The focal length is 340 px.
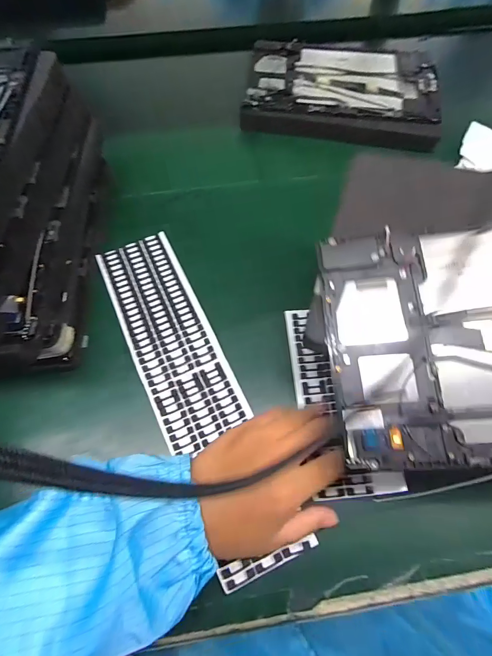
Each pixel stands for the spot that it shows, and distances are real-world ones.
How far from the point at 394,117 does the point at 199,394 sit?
1.305ft

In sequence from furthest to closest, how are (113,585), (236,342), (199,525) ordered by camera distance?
1. (236,342)
2. (199,525)
3. (113,585)

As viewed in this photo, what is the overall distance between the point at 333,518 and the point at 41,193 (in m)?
0.314

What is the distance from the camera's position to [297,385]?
288 mm

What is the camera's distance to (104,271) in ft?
1.104

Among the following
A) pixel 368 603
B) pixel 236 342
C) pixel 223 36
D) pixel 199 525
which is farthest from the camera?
pixel 223 36

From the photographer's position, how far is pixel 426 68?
45.5cm

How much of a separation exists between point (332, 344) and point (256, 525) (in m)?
0.118

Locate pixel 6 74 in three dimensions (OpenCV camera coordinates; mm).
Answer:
(-180, -190, 259)

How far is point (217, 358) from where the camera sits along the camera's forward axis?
29.6cm

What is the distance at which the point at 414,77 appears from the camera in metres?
0.453

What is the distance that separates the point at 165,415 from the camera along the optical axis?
0.276 m

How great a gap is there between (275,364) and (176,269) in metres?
0.134

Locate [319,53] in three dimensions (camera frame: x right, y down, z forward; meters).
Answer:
(0.099, -0.373, 0.469)

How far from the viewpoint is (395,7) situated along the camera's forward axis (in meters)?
0.775

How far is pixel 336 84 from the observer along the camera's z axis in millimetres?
448

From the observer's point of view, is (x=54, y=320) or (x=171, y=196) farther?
(x=171, y=196)

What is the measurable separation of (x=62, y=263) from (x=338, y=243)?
0.715ft

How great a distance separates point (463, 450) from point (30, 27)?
853mm

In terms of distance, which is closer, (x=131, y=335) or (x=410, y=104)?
(x=131, y=335)

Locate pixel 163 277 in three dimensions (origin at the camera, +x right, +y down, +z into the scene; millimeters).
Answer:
(-79, -49, 332)

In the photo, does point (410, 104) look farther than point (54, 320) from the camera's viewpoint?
Yes

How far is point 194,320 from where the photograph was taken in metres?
0.307
